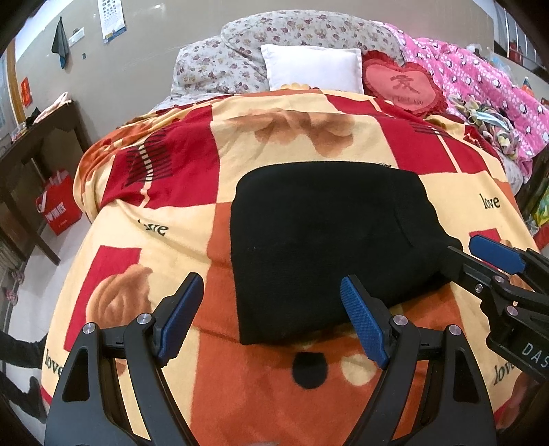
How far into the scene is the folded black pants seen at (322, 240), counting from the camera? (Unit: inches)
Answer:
roughly 6.1 inches
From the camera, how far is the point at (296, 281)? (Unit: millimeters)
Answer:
roughly 136 millimeters
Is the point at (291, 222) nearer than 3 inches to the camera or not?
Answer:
no
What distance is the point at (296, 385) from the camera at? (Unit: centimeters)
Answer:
roughly 12.4 centimeters
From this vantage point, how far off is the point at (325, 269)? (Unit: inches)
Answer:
roughly 5.6 inches
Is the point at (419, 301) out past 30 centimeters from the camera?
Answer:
no
